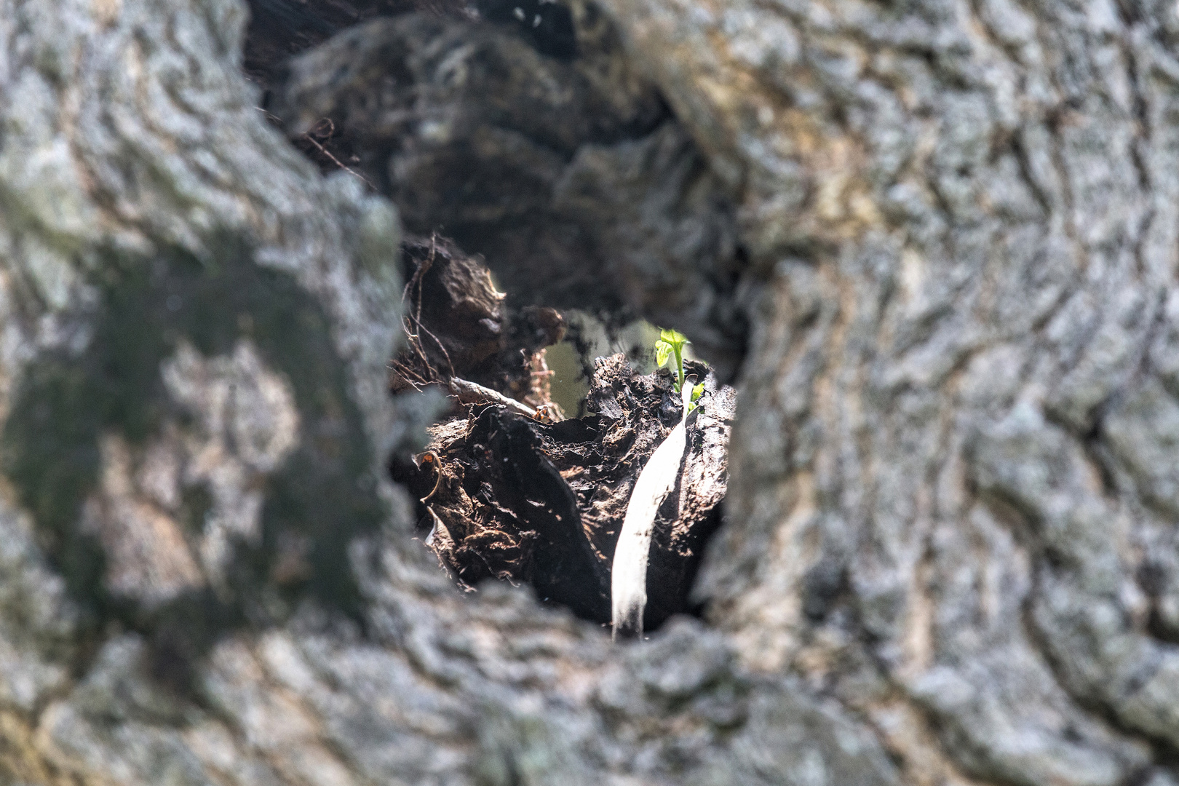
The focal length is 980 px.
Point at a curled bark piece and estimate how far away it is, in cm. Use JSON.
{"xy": [642, 525], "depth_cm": 33.4}
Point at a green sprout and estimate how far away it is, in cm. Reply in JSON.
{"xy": [676, 349], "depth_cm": 41.7}
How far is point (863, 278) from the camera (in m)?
0.198
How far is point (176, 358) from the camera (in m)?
0.185
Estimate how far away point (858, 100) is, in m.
0.196
